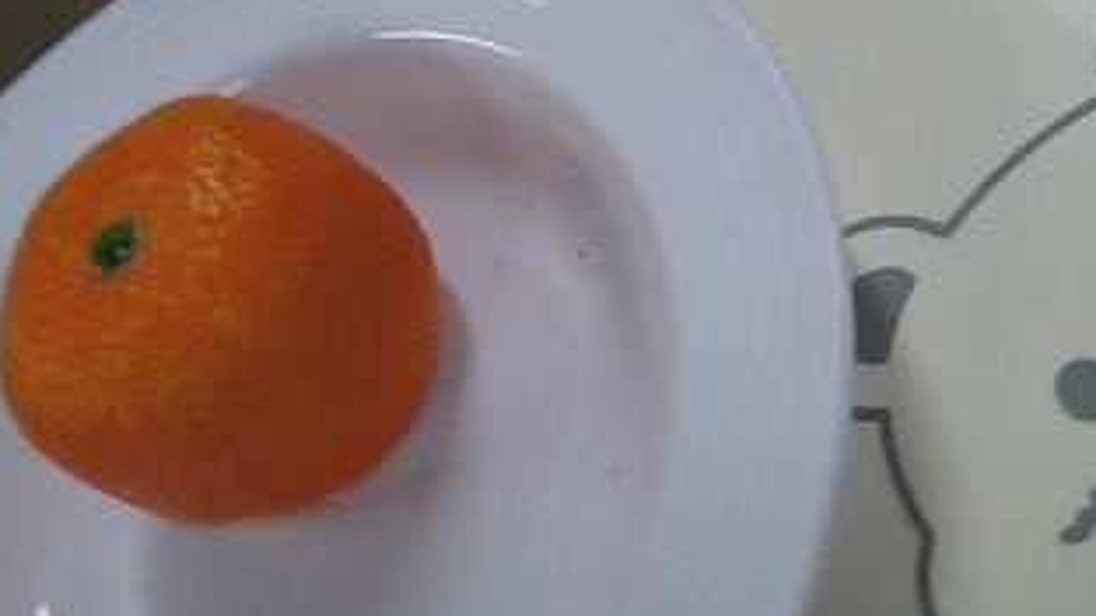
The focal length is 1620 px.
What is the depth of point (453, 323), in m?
0.293
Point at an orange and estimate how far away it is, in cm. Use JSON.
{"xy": [218, 316], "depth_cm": 24.7}
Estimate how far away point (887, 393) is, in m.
0.256
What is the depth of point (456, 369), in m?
0.290
